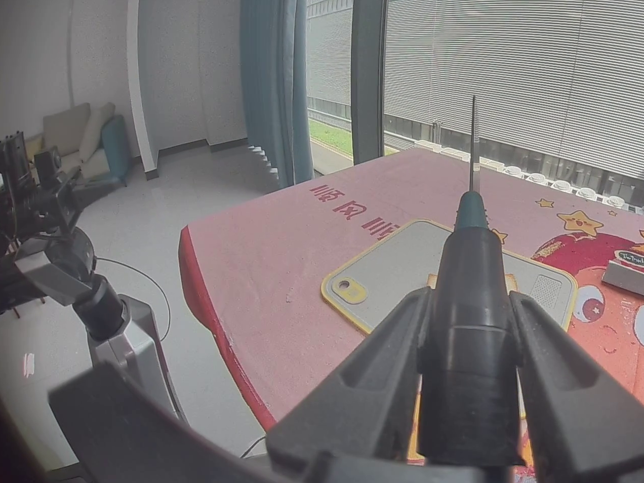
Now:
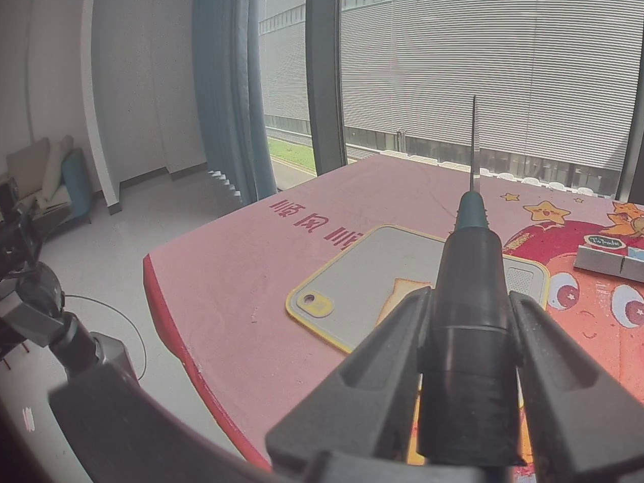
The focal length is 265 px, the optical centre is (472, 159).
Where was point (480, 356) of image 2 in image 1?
on the gripper
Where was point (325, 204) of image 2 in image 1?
[364, 193]
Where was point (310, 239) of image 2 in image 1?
[348, 226]
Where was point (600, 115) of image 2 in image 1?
[641, 124]
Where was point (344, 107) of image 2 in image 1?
[384, 95]
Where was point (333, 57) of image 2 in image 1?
[377, 46]
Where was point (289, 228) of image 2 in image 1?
[328, 213]
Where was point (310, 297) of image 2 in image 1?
[345, 284]
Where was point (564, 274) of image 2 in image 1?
[592, 287]
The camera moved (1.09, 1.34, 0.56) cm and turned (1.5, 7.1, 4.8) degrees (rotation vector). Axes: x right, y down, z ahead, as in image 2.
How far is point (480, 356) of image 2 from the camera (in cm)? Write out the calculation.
Match in image 1: it moves with the camera, so can't triangulate
Depth ≈ 5.7 cm
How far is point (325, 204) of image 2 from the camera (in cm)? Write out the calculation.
Match in image 1: (364, 193)
Lens distortion: too large to triangulate
Depth ≈ 44.0 cm
